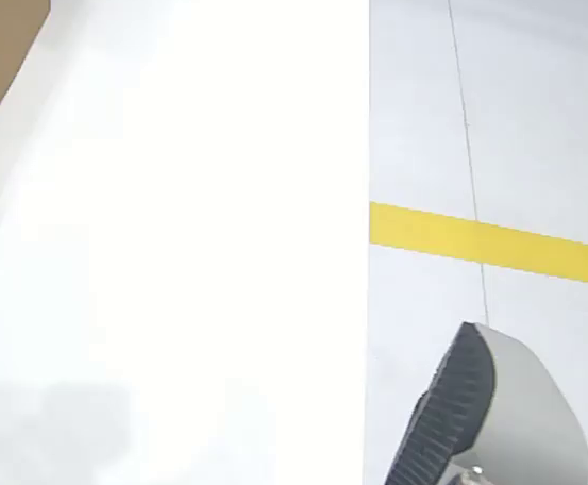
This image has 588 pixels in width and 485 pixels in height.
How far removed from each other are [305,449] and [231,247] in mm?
111

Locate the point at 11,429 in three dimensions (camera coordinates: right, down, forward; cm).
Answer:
(-12.7, 8.5, 20.3)

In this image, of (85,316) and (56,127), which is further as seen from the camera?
(56,127)

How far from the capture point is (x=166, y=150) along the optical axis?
0.295m

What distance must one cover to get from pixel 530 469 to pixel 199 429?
0.176 meters

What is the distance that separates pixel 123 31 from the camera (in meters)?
0.328

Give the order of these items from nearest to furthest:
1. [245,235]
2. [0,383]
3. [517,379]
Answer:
[517,379] → [0,383] → [245,235]

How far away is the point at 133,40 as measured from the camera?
0.326 m

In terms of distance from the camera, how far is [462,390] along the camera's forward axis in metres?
0.095

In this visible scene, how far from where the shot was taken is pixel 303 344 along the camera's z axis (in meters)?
0.264

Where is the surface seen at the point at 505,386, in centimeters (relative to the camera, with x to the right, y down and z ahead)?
(3.5, 2.5, 8.9)

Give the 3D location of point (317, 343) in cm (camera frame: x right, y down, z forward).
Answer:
(1.0, 5.6, 26.7)

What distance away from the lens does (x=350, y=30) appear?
0.382m

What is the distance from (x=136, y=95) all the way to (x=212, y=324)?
15.2cm

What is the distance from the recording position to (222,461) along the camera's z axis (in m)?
0.224

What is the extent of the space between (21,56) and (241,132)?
0.138 meters

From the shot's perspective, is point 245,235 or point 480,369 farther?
point 245,235

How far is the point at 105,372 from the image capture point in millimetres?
226

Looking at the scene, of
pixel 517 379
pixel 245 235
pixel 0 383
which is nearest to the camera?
pixel 517 379

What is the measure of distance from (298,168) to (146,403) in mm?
163

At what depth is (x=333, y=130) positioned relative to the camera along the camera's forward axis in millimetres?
335

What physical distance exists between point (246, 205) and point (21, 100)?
5.70 inches
